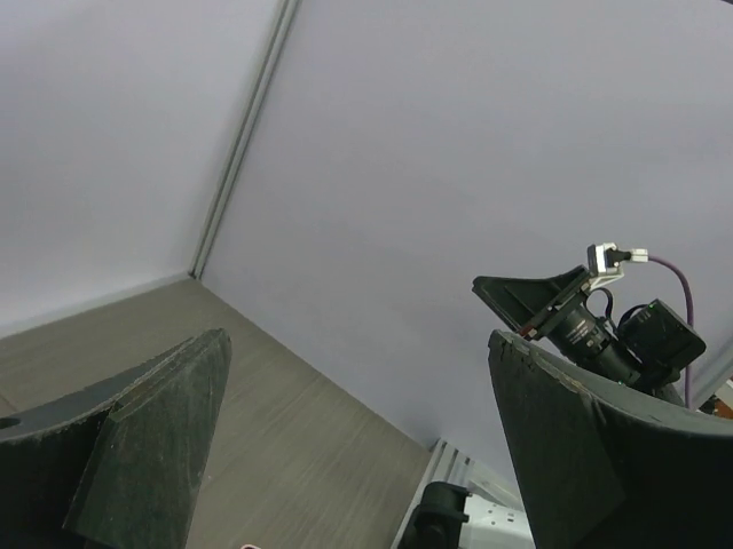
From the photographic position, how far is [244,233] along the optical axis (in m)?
1.07

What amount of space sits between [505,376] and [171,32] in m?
0.81

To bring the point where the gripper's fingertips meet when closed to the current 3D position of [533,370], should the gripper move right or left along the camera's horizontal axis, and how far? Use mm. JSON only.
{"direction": "right", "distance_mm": 44}

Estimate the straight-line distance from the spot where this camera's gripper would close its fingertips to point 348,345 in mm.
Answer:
901

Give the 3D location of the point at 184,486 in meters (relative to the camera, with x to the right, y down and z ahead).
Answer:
(-0.046, 0.053, 0.112)

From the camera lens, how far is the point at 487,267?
87.1 centimetres

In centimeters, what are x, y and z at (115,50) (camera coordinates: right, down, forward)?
(-37.6, -33.7, 66.1)

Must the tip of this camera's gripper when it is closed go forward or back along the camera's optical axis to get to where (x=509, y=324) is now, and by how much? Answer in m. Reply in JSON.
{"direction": "forward", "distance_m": 0.366}

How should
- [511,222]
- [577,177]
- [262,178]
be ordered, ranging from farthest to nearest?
1. [262,178]
2. [511,222]
3. [577,177]

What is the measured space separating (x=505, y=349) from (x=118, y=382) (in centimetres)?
10.0

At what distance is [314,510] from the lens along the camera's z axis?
714mm

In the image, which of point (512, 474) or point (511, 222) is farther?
point (512, 474)

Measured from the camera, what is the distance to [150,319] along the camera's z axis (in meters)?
0.91

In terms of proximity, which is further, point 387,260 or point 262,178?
point 262,178

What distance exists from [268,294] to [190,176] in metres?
0.32

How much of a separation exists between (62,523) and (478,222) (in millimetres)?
842

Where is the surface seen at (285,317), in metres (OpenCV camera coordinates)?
(-0.198, 0.098, 1.087)

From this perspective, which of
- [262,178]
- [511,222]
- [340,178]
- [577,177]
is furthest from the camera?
[262,178]

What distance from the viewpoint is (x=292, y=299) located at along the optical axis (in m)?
1.07

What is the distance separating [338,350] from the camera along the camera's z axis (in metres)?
1.05

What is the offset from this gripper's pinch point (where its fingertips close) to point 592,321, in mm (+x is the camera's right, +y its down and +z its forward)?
(256, 32, 352)

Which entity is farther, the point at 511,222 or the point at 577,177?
the point at 511,222

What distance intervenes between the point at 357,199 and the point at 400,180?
101mm

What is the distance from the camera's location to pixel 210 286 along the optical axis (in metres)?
1.10

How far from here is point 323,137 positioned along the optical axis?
93.9cm

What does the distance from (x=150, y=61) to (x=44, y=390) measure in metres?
0.54

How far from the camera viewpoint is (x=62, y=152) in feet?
2.23
